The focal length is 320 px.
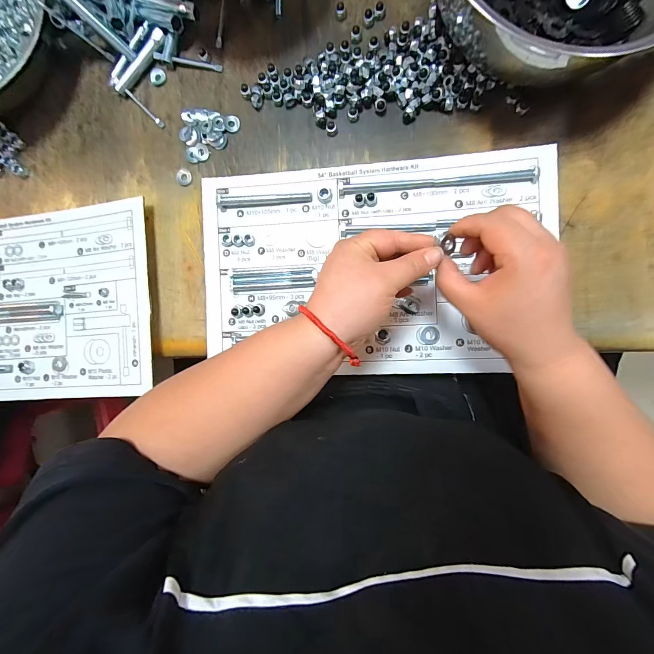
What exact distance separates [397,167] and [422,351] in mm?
211

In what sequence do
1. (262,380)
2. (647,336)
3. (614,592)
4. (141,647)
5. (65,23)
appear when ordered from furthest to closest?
(65,23) → (647,336) → (262,380) → (614,592) → (141,647)

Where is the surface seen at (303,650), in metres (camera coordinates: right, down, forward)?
(-0.010, 0.139, 0.137)

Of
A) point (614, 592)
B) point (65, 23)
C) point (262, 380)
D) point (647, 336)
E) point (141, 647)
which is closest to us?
point (141, 647)

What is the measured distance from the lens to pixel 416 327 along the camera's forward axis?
1.185 feet

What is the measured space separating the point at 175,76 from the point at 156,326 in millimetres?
313

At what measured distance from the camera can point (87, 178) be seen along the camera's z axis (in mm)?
412

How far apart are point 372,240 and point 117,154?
37.0 centimetres

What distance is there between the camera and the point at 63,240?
1.362ft

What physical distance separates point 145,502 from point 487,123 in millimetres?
472

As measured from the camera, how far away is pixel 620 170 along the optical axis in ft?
1.113

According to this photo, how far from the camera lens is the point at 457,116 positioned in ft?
1.167

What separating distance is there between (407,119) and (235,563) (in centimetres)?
43.1

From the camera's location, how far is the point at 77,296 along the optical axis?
408 mm

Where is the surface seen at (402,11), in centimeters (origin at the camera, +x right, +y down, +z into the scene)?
(8.6, -36.0, 36.4)

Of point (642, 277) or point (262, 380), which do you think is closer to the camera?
point (262, 380)

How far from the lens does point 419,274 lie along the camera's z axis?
0.822 feet

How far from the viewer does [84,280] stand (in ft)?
1.339

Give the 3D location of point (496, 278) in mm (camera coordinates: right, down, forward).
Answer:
(121, -35, 229)

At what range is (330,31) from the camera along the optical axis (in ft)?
1.227

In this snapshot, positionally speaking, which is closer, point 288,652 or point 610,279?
point 288,652

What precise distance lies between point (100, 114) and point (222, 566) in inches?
20.68

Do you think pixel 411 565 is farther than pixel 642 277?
No
